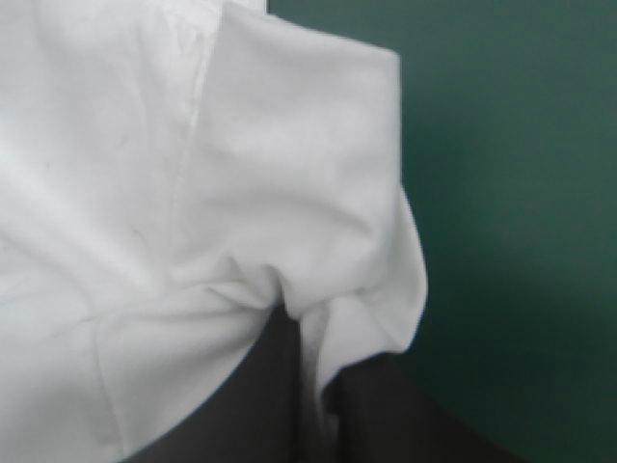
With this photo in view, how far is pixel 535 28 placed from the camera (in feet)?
0.350

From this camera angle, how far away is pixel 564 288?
0.114 metres

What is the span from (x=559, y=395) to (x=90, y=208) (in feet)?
0.434

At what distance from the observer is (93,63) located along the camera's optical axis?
5.10 inches

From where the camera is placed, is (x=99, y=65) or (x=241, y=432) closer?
(x=241, y=432)

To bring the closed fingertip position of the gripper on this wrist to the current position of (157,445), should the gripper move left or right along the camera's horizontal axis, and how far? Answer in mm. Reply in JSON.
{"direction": "left", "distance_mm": 21}

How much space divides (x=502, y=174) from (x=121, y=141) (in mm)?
99

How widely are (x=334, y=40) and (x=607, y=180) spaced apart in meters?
0.070

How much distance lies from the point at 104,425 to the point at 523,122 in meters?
0.134

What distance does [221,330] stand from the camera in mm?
123

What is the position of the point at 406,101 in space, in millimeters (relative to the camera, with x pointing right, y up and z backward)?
(24, 26, -114)

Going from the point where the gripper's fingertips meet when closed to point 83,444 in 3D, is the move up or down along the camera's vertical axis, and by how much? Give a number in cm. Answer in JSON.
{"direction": "down", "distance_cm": 3.4}

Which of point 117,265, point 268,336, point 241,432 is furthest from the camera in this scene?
point 117,265

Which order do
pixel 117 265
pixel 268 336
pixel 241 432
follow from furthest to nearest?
pixel 117 265 → pixel 268 336 → pixel 241 432

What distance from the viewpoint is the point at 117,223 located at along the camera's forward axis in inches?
5.29

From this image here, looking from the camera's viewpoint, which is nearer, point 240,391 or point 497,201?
point 240,391

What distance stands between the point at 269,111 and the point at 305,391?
6.5cm

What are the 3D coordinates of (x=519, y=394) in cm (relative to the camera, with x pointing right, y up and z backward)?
(5.2, -4.6, -11.9)

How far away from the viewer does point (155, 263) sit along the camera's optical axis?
13.2cm

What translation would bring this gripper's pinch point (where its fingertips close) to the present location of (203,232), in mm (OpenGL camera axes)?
(-29, 26, -3)

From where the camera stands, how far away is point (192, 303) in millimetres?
125

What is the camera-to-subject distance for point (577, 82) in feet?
0.350

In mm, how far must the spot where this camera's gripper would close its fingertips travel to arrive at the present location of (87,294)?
66

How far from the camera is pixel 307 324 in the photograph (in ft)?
0.341

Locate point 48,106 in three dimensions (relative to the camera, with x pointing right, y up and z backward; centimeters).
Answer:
(-7.2, 2.8, -13.3)

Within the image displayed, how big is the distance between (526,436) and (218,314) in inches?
3.28

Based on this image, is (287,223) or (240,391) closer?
(240,391)
